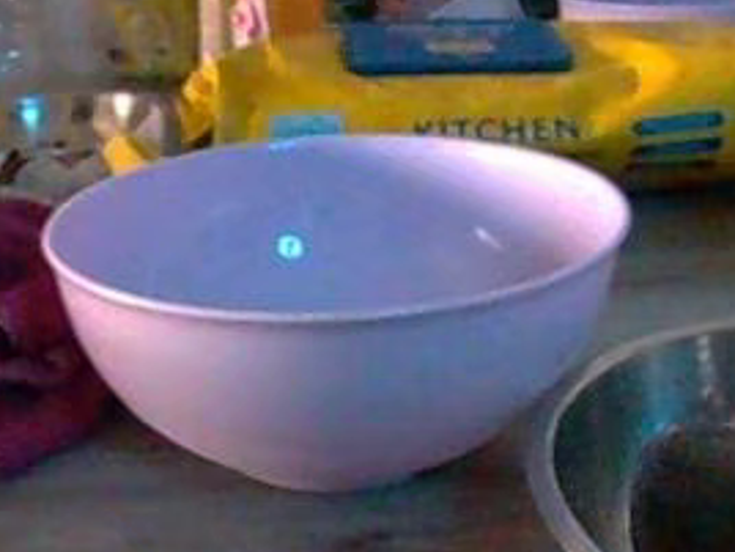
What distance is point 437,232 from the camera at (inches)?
About 12.4 inches
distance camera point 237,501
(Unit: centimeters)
About 25.3 centimeters
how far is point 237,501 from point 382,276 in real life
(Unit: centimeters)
About 8.6 centimeters
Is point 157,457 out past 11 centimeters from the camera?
Yes
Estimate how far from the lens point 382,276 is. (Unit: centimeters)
About 31.2 centimeters
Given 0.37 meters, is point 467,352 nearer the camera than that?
Yes
